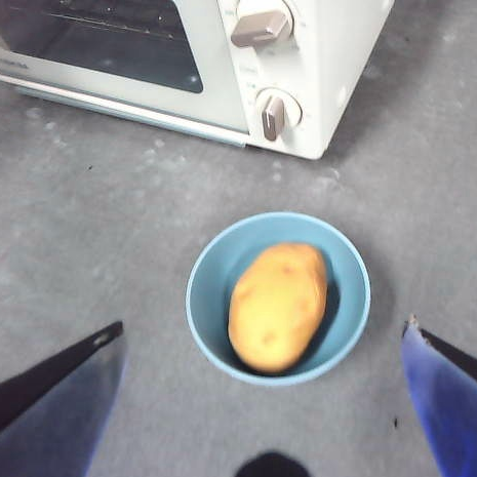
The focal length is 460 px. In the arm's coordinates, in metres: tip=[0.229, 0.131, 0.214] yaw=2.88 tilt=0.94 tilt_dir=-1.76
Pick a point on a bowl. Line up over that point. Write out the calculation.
Bowl: at (210, 295)
Going straight down, the gripper lands at: (291, 449)
Error right in the picture ≈ -0.053 m
Error up in the picture ≈ 0.094 m
Picture right, in the arm's axes = (cos(yaw), sin(yaw)) = (cos(2.88), sin(2.88)) = (-0.966, 0.259)
Picture up, in the arm's axes = (-sin(yaw), cos(yaw)) = (-0.259, -0.966)
Move = error right × picture right + error up × picture up = -0.053 × (-0.966, 0.259) + 0.094 × (-0.259, -0.966) = (0.027, -0.105) m
Goal = tip + move = (0.229, 0.131) + (0.027, -0.105) = (0.256, 0.026) m
Length of the move = √(0.027² + (-0.105)²) = 0.108 m
Lined up to begin with (within 0.02 m)? 0.108 ≥ 0.02, so no
